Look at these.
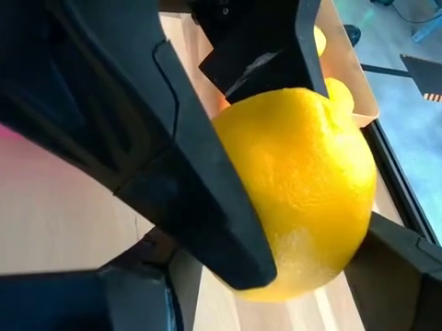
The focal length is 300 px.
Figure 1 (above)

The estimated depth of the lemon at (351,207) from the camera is 70 millimetres.
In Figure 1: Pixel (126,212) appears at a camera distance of 263 millimetres.
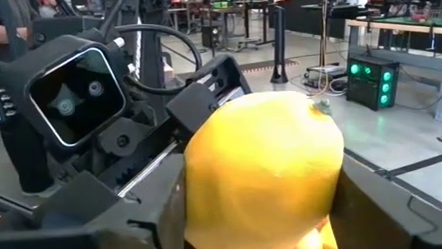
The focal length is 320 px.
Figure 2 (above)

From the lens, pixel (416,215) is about 67 millimetres away.
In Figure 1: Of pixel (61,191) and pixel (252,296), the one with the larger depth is pixel (61,191).
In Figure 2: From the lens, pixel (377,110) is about 3247 millimetres away.
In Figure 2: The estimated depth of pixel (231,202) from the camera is 93 millimetres.
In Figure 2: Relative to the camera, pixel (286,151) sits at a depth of 90 millimetres.
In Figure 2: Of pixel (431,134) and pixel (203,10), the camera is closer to pixel (431,134).
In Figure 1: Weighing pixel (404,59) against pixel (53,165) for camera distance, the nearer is pixel (53,165).
